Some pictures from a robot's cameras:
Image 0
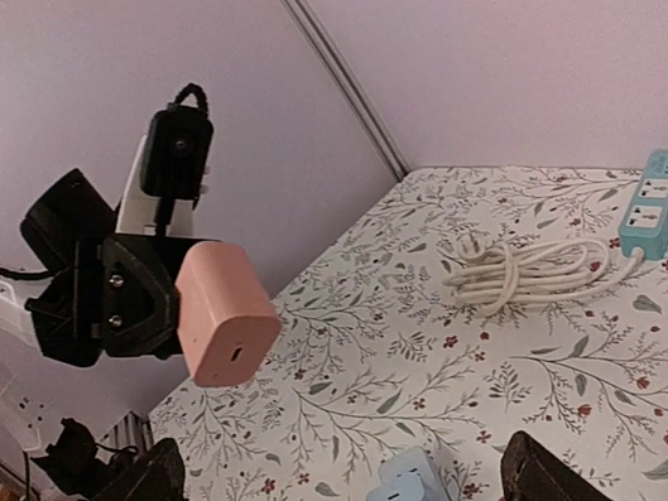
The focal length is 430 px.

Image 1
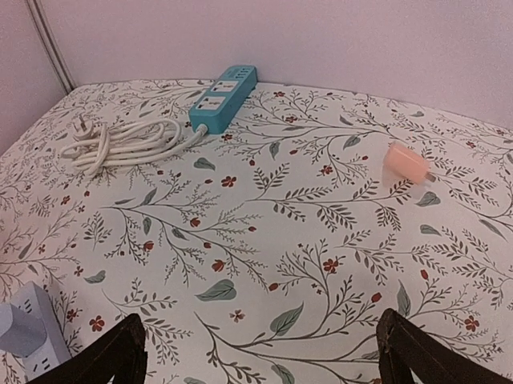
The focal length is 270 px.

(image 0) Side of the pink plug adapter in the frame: left.
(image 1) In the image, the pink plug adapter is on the right.
